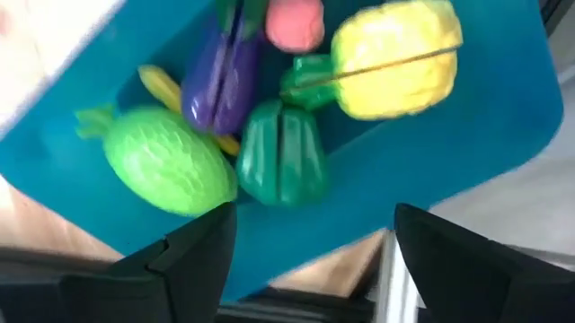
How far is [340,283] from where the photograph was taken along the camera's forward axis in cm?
26.9

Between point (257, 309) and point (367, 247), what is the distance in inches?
4.76

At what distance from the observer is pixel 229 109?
139 mm

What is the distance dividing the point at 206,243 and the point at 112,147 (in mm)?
102

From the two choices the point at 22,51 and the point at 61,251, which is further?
the point at 61,251

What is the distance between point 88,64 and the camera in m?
0.136

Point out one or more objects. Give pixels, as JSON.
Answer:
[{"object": "teal tupperware", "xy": [467, 152]}]

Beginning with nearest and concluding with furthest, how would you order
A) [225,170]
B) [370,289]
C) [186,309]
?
[186,309], [225,170], [370,289]

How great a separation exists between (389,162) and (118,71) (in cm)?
16.0

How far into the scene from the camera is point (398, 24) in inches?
4.24

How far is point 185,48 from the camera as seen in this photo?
0.491 feet

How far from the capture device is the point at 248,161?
0.148 m

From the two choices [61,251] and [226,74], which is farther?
[61,251]

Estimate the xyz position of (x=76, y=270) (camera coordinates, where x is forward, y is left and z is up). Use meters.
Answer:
(0.261, 0.193, -0.096)

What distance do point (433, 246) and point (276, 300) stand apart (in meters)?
0.230

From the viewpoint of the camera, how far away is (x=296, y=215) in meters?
0.199

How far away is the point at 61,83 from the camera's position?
0.139 m

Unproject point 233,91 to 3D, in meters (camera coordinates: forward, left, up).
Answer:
(0.136, 0.027, 0.034)
